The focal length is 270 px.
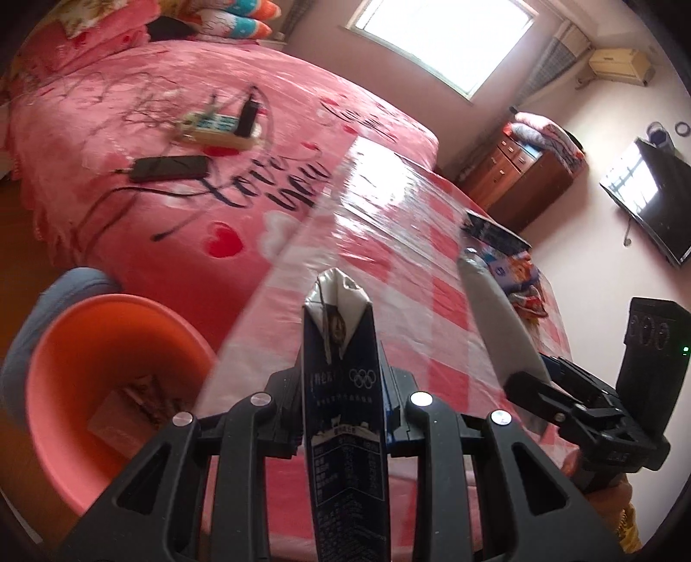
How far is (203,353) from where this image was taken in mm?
203

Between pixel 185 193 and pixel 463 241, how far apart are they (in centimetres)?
43.3

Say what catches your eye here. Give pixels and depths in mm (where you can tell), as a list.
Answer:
- pink bed [151, 143]: 343 mm
- wooden dresser [523, 177]: 1277 mm
- wall TV [652, 199]
- power strip [216, 128]: 412 mm
- orange bin [104, 381]
- dark blue milk carton [343, 415]: 72 mm

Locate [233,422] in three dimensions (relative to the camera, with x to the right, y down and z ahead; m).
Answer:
(-0.031, 0.041, 0.065)

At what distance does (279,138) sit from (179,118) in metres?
0.243

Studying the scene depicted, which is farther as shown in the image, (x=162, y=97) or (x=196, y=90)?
(x=196, y=90)

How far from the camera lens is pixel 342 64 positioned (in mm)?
1989

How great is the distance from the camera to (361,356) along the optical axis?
0.267 ft

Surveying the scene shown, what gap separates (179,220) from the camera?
0.282 m

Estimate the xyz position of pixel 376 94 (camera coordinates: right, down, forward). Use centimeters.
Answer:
(34.5, -186.6, 213.0)

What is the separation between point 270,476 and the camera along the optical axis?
117mm

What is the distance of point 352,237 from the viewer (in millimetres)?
266

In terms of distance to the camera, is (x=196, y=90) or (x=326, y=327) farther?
(x=196, y=90)

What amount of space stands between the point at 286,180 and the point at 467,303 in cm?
35.0

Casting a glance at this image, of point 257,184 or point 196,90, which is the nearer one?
point 257,184

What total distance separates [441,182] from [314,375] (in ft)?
1.750

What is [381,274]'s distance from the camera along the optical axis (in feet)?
0.835

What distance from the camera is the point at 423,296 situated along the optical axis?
0.267 metres
